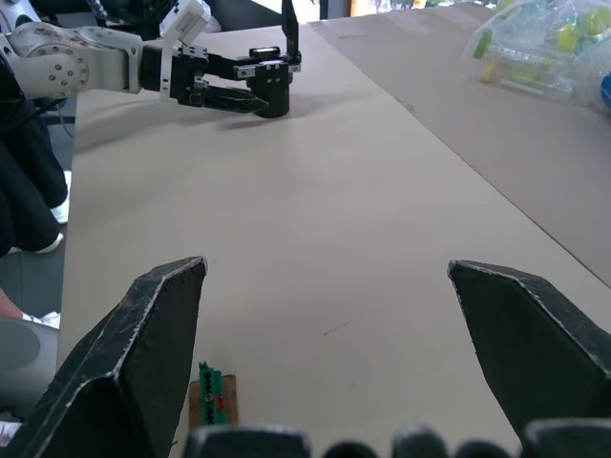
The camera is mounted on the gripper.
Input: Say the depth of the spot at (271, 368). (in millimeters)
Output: approx. 229 millimeters
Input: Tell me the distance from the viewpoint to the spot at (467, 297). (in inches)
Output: approx. 3.8 inches
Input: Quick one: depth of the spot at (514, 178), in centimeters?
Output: approx. 37.2 centimeters
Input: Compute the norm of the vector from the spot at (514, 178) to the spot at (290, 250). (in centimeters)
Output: approx. 24.0 centimeters
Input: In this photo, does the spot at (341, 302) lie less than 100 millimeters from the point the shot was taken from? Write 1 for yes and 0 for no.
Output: 0
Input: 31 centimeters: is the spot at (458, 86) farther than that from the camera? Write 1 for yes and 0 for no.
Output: 1
